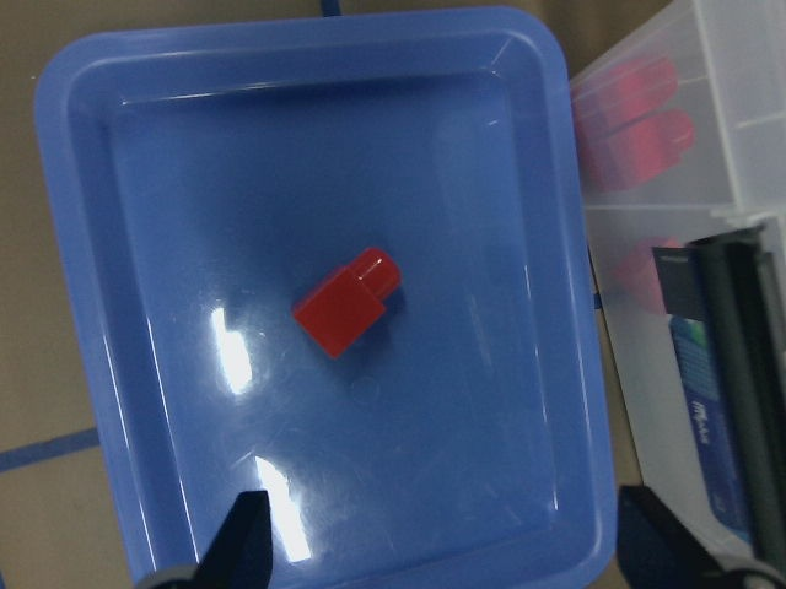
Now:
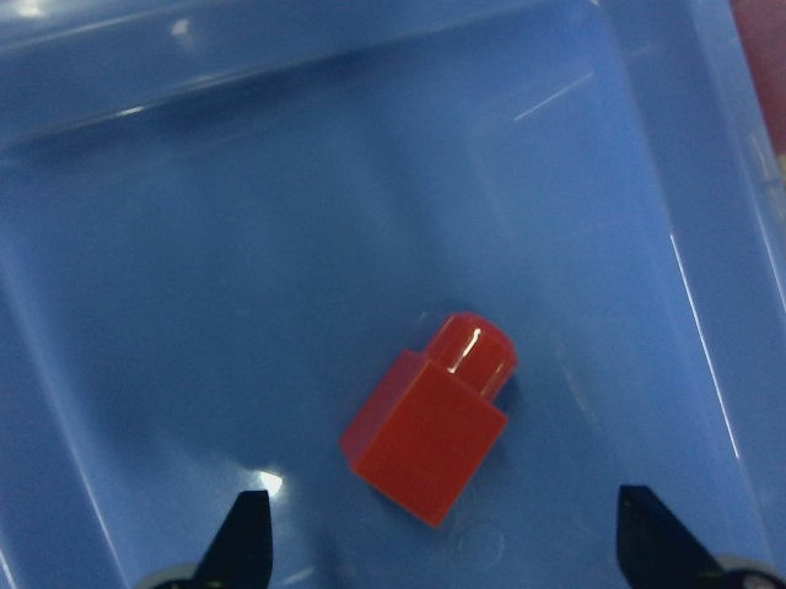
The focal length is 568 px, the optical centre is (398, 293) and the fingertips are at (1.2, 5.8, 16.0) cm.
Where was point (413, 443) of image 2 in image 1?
[330, 307]
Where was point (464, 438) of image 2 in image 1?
[359, 313]
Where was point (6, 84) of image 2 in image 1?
[141, 72]
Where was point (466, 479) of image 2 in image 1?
[355, 335]
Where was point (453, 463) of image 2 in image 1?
[350, 325]
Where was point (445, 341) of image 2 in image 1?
[359, 262]
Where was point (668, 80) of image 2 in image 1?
[534, 136]
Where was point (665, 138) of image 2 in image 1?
[527, 171]
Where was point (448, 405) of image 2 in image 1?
[353, 293]
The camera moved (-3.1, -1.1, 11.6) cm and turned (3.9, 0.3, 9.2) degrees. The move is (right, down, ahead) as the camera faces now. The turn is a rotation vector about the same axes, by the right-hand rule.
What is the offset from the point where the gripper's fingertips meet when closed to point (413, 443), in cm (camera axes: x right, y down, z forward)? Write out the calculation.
Same point in image 1: (330, 307)
Lens distortion: small
Without the rotation = (330, 307) rotated by (-3.9, -0.3, -9.2) degrees = (333, 357)
Disparity in y = 357 - 443 = -86 px
Pixels from centre = 357 - 293 = 64 px
Depth = (focal length * move down - pixels from centre * move ahead) / disparity = (568 * (-1.1) - 64 * 11.6) / (-86) = (-624.8 - 742.4) / (-86) = -1367.2 / (-86) = 15.9 cm
Right of the camera = (x - centre x) * depth / focal length = (413 - 398) * 15.9 / 568 = 0.4 cm
Down from the camera = (y - centre y) * depth / focal length = (443 - 293) * 15.9 / 568 = 4.2 cm
Offset = (right, down, depth) - fingertips = (0.4, 4.2, 15.9) - (1.2, 5.8, 16.0) = (-0.8, -1.6, -0.1) cm
Between the fingers? maybe
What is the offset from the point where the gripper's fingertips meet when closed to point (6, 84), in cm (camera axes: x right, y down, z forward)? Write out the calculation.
Same point in image 1: (141, 72)
Lens distortion: small
Without the rotation = (141, 72) rotated by (-3.9, -0.3, -9.2) degrees = (114, 158)
Disparity in x = 114 - 6 = 108 px
Pixels from centre = 114 - 398 = -284 px
Depth = (focal length * move right - pixels from centre * move ahead) / disparity = (568 * (-3.1) - (-284) * 11.6) / 108 = (-1760.8 - (-3294.4)) / 108 = 1533.6 / 108 = 14.2 cm
Right of the camera = (x - centre x) * depth / focal length = (6 - 398) * 14.2 / 568 = -9.8 cm
Down from the camera = (y - centre y) * depth / focal length = (84 - 293) * 14.2 / 568 = -5.2 cm
Offset = (right, down, depth) - fingertips = (-9.8, -5.2, 14.2) - (1.2, 5.8, 16.0) = (-11.0, -11.0, -1.8) cm
Between the fingers? no
